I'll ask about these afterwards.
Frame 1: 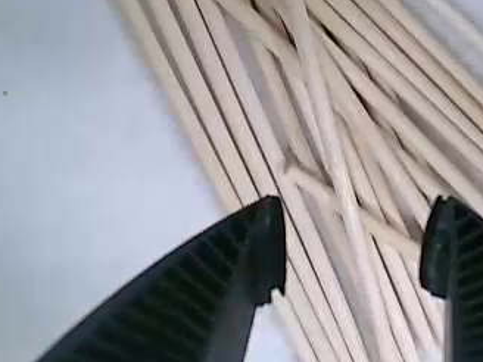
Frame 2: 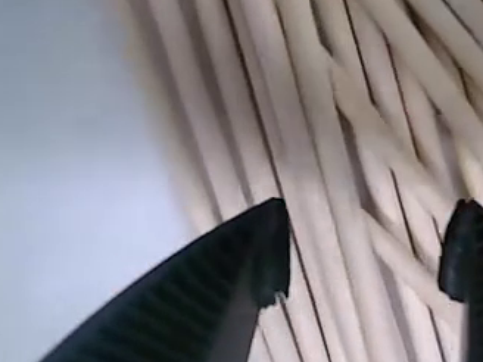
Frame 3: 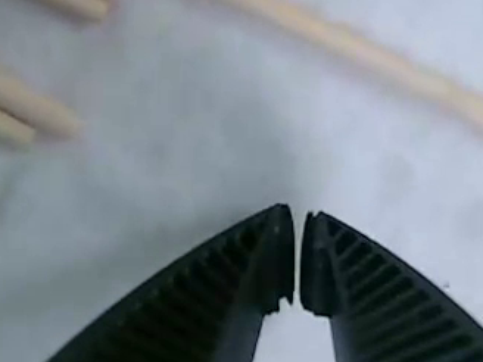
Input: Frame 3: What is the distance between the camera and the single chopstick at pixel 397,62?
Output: 0.151 m.
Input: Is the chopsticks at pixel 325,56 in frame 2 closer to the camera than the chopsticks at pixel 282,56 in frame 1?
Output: Yes.
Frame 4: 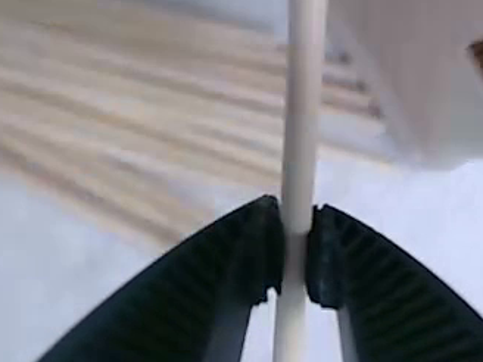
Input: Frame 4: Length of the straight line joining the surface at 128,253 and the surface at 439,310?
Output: 0.139 m.
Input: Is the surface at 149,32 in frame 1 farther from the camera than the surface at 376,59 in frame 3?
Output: Yes.
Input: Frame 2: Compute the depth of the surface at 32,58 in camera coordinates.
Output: 0.134 m.
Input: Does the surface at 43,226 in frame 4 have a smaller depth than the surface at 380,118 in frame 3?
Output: No.
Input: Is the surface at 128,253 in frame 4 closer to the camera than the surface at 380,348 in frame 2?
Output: No.
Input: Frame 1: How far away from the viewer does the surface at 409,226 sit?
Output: 0.220 m.
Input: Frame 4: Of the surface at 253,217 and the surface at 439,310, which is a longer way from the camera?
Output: The surface at 253,217.
